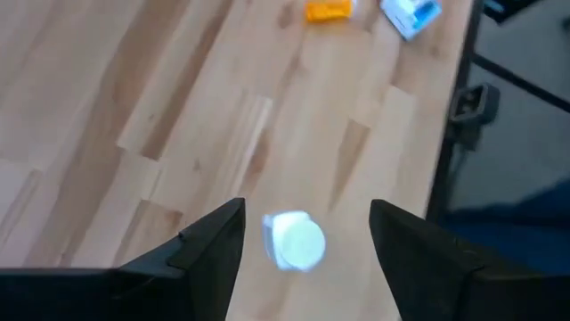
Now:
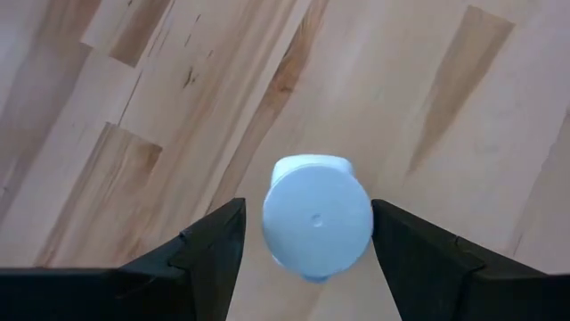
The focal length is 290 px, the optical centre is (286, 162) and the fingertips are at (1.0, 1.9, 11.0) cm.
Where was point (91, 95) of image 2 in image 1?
[127, 182]
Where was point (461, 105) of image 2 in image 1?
[352, 170]
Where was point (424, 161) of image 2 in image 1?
[337, 203]
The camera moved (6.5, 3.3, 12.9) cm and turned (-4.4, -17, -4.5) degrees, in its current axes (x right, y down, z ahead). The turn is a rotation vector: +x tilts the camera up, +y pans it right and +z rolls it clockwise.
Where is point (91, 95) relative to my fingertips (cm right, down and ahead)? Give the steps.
Match in image 1: (127, 182)
Lens distortion: small
Corrected for the turn = (127, 182) rotated by (4.4, 17, 4.5) degrees = (226, 151)
Parallax in x = 226 - 91 = 135 px
Pixels from centre = 226 - 286 = -60 px
Depth = (focal length · move right - pixels from centre · move ahead) / parallax = (290 · 6.5 - (-60) · 12.9) / 135 = (1885 - (-774)) / 135 = 2659 / 135 = 19.7 cm
Right of the camera ≈ -13.5 cm
Down from the camera ≈ -4.6 cm
From the fingertips = (right, down, depth) - fingertips = (-13.5, -4.6, 19.7) - (1.0, 1.9, 11.0) = (-14.5, -6.5, 8.7) cm
Is that point where the fingertips would close? no
